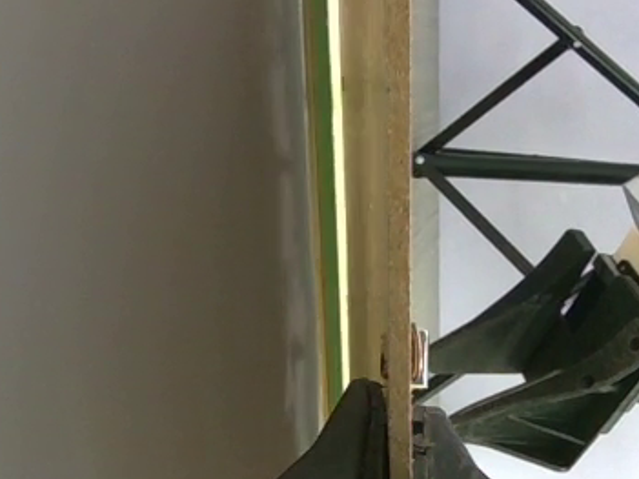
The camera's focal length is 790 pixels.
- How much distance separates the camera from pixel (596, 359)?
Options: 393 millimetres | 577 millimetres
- 393 millimetres
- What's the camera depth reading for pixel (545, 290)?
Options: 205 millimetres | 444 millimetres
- 444 millimetres
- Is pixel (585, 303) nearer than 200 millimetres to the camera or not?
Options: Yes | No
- No
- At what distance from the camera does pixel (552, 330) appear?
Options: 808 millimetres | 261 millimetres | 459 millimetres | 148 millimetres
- 459 millimetres
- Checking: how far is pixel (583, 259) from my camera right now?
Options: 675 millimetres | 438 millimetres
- 438 millimetres
